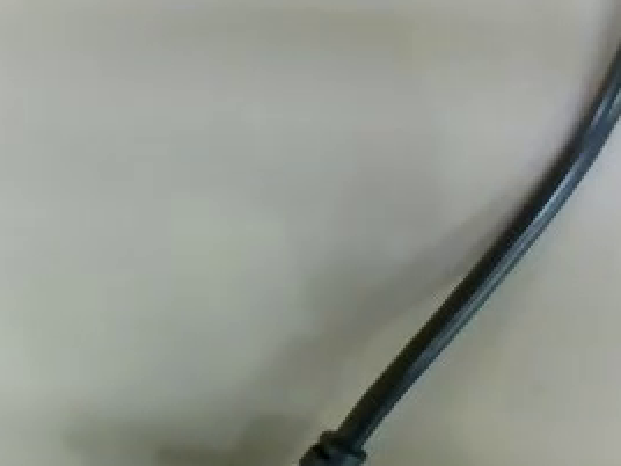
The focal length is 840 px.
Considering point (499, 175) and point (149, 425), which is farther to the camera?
point (149, 425)

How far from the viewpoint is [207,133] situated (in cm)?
18.8

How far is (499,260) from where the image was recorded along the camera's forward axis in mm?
179

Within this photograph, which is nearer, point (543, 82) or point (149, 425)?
point (543, 82)

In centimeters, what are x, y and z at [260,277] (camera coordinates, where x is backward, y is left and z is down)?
(-19.2, 1.1, 1.0)

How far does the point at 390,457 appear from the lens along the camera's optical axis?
0.637ft

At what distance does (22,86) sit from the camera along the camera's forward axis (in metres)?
0.192

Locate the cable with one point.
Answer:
[520,230]

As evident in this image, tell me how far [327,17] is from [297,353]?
7.6 cm

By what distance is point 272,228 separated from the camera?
0.189 m

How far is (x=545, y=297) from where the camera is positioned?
18.4 centimetres

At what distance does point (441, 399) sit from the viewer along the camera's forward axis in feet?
0.625

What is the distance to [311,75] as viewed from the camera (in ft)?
0.599

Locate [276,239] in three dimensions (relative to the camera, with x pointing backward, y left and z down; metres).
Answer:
(-0.190, 0.008, 0.002)

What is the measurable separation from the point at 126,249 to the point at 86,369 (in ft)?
0.109

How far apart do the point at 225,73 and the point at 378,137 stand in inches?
1.44

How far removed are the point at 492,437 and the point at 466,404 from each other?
0.010 m

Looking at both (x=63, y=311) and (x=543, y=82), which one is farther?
(x=63, y=311)
